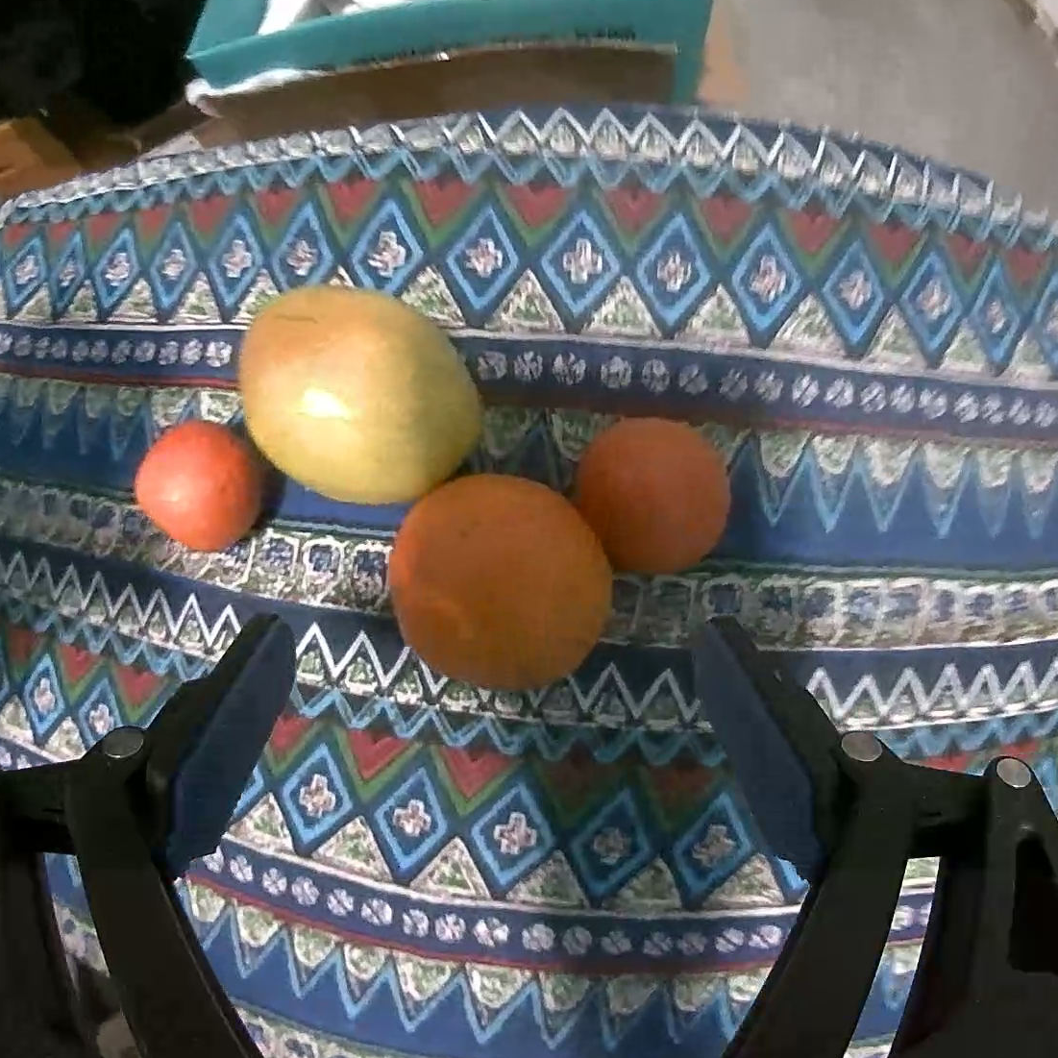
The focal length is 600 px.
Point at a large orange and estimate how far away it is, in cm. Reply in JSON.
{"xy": [501, 578], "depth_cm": 14.7}
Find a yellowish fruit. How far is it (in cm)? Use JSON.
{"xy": [362, 405], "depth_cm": 15.4}
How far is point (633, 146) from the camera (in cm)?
19.8
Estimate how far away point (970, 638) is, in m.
0.158
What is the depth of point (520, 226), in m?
0.208
